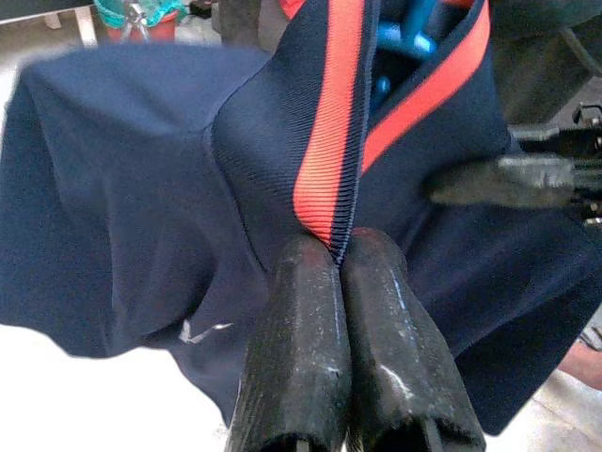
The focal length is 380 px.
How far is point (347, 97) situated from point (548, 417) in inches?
43.43

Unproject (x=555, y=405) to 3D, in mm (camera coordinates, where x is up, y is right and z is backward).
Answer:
(-429, 588, -897)

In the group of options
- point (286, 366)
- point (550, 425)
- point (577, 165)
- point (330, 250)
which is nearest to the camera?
point (286, 366)

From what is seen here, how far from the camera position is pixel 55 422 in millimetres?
692

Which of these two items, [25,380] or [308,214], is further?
[25,380]

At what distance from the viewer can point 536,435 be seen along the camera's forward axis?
2.892 feet

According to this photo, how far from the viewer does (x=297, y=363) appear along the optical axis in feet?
0.18

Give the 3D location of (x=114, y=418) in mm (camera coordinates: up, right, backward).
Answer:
(-367, -365, -711)

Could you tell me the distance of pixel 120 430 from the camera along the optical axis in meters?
0.70

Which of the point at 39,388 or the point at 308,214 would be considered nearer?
the point at 308,214

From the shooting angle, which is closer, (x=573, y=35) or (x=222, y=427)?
(x=573, y=35)

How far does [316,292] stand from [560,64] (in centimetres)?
76.6

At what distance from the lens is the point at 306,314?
0.202ft

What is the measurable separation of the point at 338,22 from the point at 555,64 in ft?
2.36

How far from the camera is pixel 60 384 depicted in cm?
73.0

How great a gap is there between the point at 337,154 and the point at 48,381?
88.0 centimetres

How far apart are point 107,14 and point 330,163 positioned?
49.16 inches

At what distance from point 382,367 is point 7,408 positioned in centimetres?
90.8

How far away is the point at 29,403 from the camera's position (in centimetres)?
70.3

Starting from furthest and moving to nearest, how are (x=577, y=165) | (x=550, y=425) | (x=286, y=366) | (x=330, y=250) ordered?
(x=550, y=425), (x=577, y=165), (x=330, y=250), (x=286, y=366)

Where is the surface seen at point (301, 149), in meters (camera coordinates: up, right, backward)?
(0.018, -0.001, -0.093)

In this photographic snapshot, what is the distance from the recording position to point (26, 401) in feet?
2.31

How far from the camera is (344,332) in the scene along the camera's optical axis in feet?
0.20
